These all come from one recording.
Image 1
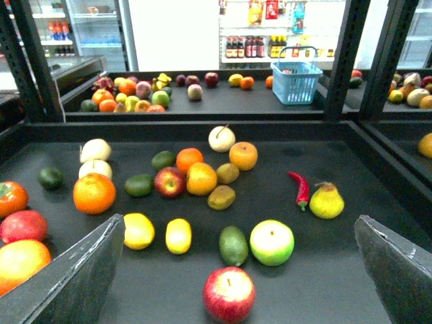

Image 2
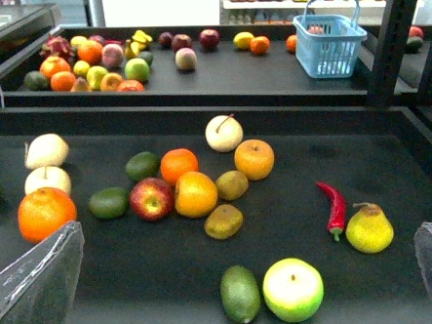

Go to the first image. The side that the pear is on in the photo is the right.
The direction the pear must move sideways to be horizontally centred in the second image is right.
